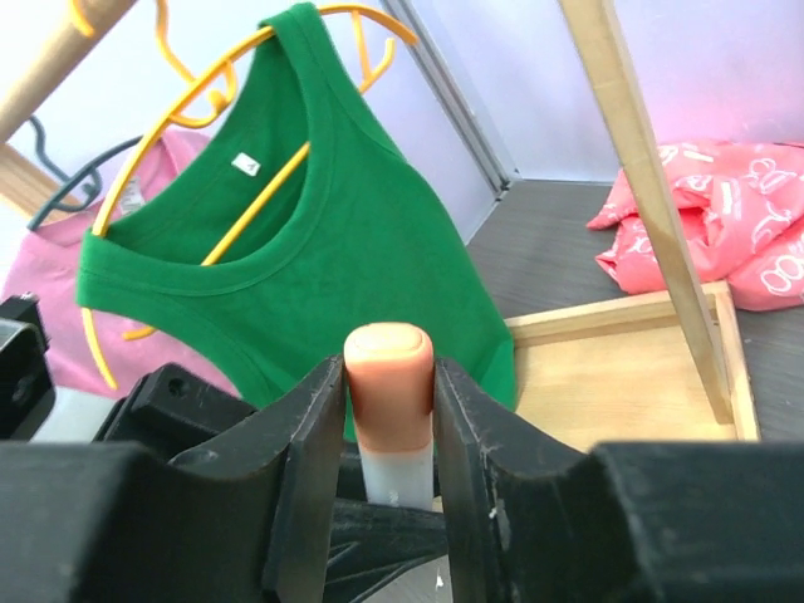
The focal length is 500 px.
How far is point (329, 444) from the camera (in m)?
0.120
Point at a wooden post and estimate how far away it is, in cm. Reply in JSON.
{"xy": [593, 21], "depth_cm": 23.0}
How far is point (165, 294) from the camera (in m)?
0.344
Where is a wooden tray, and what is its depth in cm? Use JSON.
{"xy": [607, 371], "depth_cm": 57.2}
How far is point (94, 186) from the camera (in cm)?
46.4
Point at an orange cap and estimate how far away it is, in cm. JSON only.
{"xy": [386, 354], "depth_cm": 12.6}
